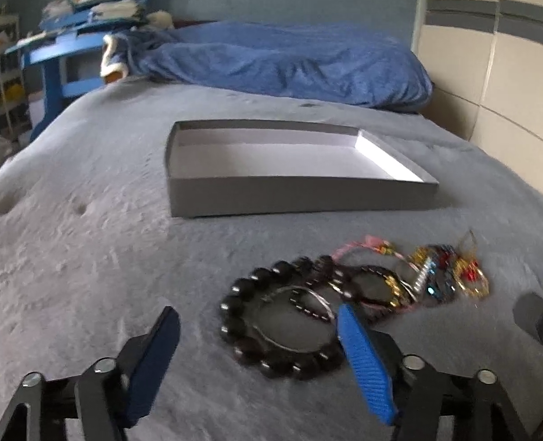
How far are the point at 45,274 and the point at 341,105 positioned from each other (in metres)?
0.977

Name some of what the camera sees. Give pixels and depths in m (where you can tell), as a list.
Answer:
- grey bed (58, 257): 0.160 m
- black bead bracelet (283, 329)

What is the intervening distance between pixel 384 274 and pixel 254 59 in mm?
1030

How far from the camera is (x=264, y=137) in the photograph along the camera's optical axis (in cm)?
38.8

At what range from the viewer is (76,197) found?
0.232 m

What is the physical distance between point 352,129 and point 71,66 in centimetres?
204.9

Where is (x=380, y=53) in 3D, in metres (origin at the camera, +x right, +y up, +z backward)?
(0.478, 0.731, -0.975)

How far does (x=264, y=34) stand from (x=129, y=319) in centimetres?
131.6

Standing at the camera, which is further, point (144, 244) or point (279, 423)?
point (144, 244)

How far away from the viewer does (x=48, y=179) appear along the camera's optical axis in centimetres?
24.8

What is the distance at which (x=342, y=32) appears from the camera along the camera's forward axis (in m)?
1.107

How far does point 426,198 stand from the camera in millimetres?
282

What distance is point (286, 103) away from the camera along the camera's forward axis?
2.349 ft

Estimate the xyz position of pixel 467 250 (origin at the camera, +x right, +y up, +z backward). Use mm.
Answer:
(206, -27, -235)

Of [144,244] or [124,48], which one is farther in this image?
[124,48]

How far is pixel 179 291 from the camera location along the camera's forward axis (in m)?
0.157

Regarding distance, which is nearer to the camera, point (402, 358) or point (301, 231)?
point (402, 358)

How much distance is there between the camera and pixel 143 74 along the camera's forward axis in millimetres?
872
